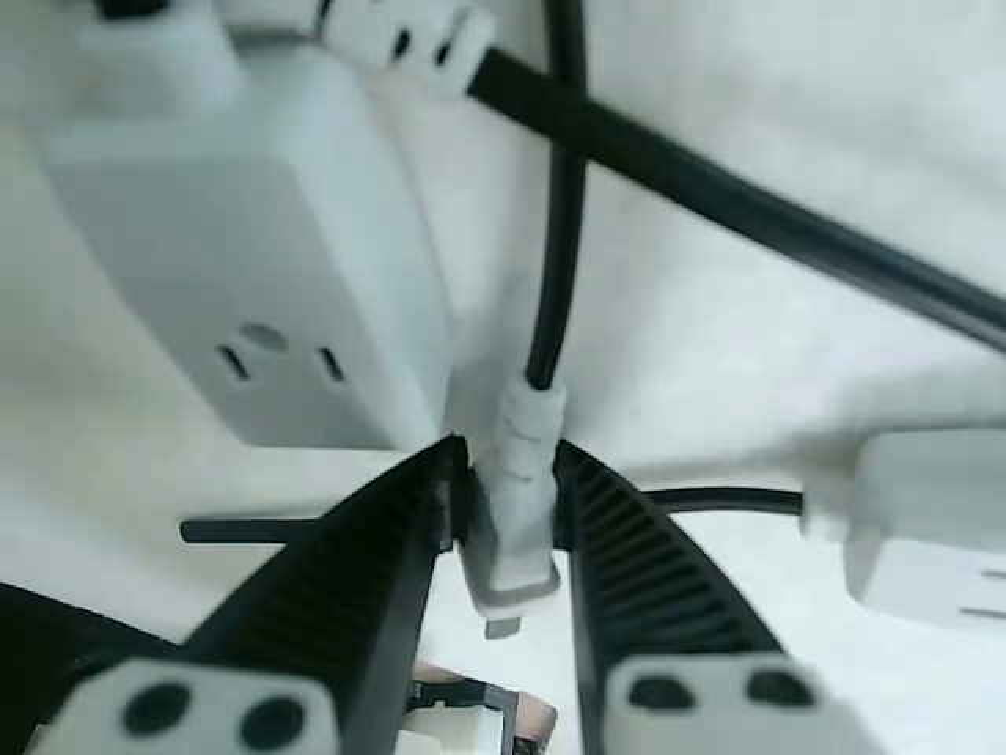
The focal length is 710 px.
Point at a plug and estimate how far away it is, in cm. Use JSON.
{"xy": [917, 519], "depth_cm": 10.4}
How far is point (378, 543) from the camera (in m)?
0.104
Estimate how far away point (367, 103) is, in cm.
8.1
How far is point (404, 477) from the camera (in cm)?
11.7
